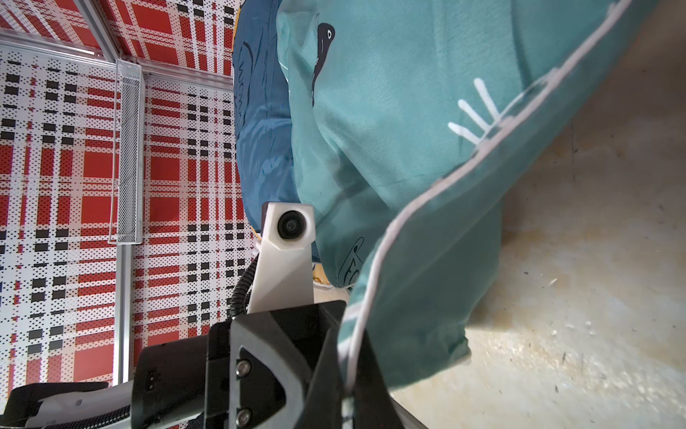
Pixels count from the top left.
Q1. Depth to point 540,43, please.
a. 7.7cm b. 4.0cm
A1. a

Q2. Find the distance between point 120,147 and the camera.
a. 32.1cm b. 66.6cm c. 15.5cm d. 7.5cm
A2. b

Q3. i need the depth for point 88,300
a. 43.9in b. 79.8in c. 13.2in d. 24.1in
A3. d

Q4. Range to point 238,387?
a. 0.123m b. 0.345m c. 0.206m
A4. a

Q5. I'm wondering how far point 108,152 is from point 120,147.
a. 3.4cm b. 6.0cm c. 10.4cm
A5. a

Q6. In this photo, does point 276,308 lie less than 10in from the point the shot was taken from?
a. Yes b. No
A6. a

